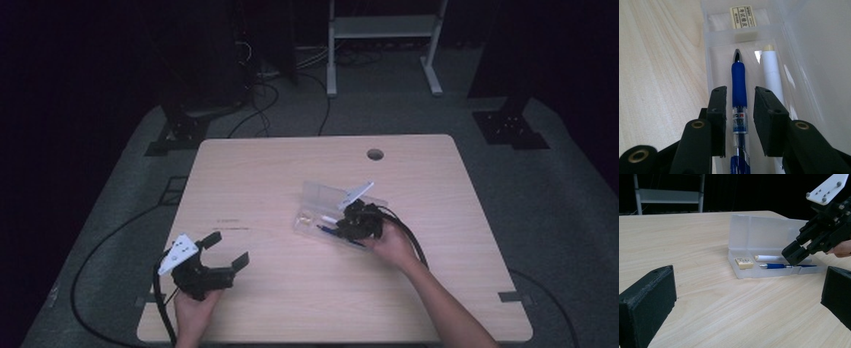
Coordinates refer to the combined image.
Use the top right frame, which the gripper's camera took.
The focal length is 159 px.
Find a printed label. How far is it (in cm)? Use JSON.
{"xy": [743, 16], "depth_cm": 15.1}
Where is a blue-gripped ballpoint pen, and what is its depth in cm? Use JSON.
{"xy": [738, 82], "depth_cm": 12.9}
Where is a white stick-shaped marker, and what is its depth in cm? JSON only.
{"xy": [773, 71], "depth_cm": 13.0}
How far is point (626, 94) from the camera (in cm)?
14.2
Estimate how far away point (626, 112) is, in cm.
13.6
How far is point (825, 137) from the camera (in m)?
0.122
